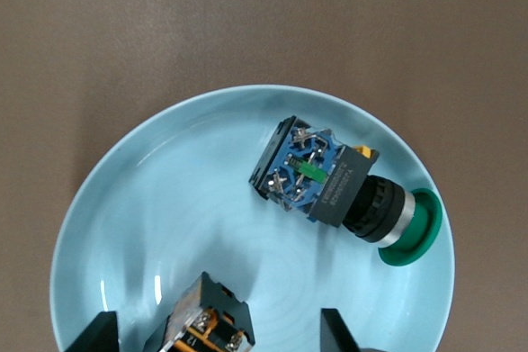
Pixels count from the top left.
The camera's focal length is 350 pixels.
Question: Vertically, in the tool's frame, how far is it from the tool tip's line to the blue plate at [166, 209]?
Answer: Go 0.051 meters up.

Question: How far do I shift left or right to line up with the blue plate?
Answer: Maybe 0.025 meters left.

